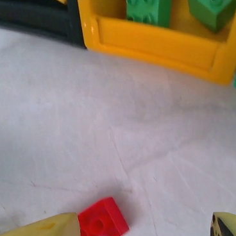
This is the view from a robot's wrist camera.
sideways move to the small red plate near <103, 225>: 0.030 m left
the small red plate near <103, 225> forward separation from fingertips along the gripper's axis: 0.072 m
